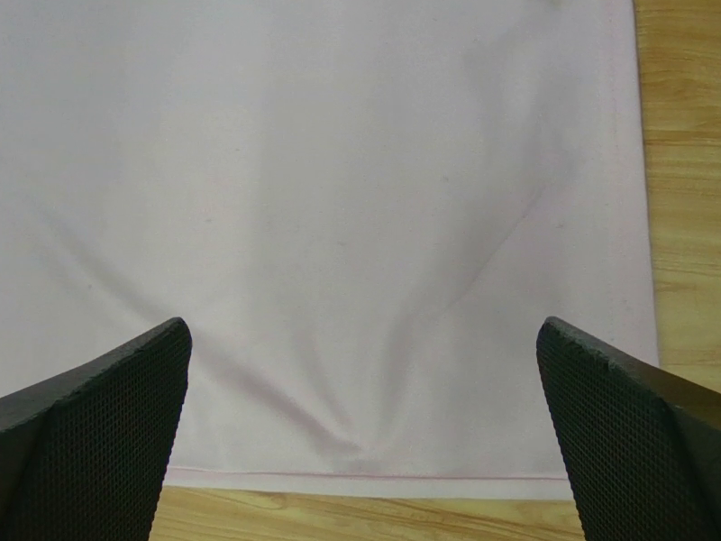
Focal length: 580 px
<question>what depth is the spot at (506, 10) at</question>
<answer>~0.272 m</answer>
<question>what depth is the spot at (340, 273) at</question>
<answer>~0.295 m</answer>
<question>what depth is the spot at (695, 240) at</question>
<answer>~0.251 m</answer>
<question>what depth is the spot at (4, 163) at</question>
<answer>~0.352 m</answer>
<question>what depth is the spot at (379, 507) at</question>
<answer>~0.290 m</answer>
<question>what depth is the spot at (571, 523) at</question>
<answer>~0.266 m</answer>
